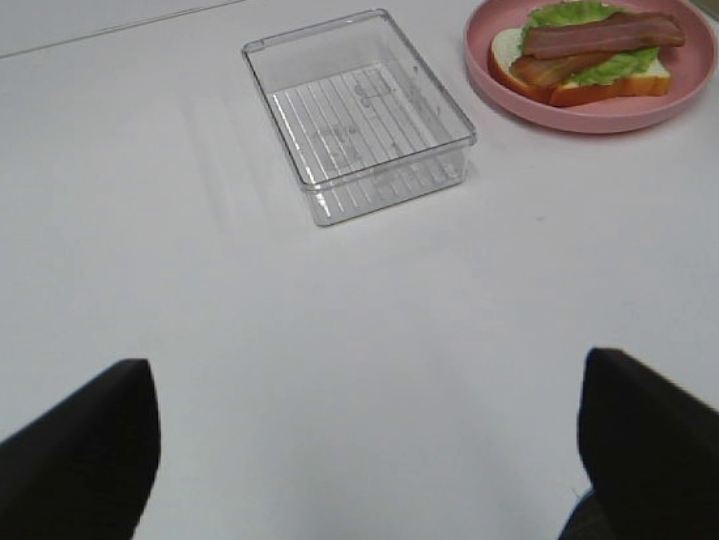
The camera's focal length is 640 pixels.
Which is closer to the camera if you compare point (x=710, y=385) and point (x=222, y=266)?
[A] point (x=710, y=385) [B] point (x=222, y=266)
[A]
Find the distance between point (x=233, y=415) and the camera.
[A] 391 mm [B] 181 mm
[A]
Calculate the distance from point (x=377, y=94) to point (x=212, y=140).
[A] 150 mm [B] 216 mm
[A]
Can you tell me which is farther away, point (x=377, y=94) or point (x=34, y=353)?
[A] point (x=377, y=94) [B] point (x=34, y=353)
[A]
Estimate the distance that separates point (x=222, y=266) and point (x=710, y=385).
[A] 196 mm [B] 319 mm [C] 121 mm [D] 518 mm
[B]
what's the real distance point (x=233, y=415) to point (x=34, y=353)
[A] 143 mm [B] 271 mm
[A]
Depth to point (x=188, y=52), please.
[A] 1478 mm [B] 626 mm [C] 408 mm [D] 962 mm
[B]
How far off is point (x=212, y=140) from whoever took this picture?
[A] 1138 mm [B] 544 mm
[B]
